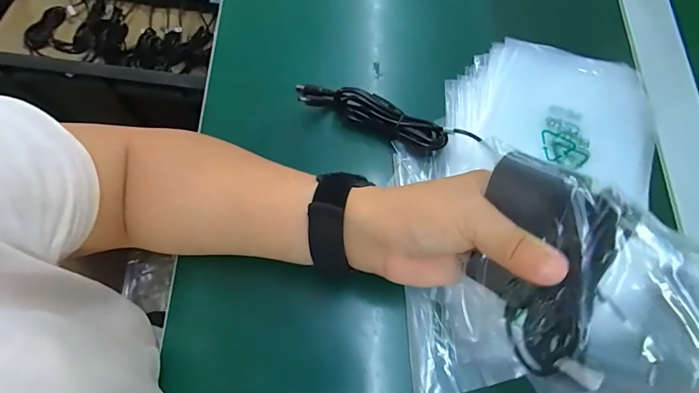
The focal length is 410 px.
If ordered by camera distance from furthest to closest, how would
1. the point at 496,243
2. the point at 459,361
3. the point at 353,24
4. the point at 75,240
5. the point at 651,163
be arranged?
the point at 353,24 > the point at 651,163 > the point at 459,361 > the point at 75,240 > the point at 496,243

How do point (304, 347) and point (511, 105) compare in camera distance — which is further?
point (511, 105)

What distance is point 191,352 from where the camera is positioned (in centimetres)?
30.9

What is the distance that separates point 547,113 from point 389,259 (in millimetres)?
233

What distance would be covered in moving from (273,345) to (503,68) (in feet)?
1.031

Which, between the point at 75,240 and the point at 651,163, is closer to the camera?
the point at 75,240

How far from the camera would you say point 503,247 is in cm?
19.6

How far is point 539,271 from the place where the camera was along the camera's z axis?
18.6cm

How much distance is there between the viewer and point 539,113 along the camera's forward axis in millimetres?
369

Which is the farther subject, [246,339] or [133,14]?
[133,14]

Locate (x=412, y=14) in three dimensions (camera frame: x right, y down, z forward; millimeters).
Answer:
(91, -265, 599)

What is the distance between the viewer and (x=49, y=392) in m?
0.172

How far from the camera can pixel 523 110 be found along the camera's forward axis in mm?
368

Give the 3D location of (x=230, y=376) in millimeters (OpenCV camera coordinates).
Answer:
(-90, 136, 310)

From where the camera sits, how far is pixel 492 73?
0.377 m

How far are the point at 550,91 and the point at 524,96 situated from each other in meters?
0.025

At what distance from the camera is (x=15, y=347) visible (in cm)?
16.5

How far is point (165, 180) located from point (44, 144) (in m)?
0.064

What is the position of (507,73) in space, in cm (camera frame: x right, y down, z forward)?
(14.5, -11.3, 37.8)

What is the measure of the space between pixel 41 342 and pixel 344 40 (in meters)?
0.559

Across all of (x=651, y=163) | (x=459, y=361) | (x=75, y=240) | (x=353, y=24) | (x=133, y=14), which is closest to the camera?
(x=75, y=240)

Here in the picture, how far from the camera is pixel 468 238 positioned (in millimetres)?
204

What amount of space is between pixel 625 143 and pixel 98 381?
413 mm
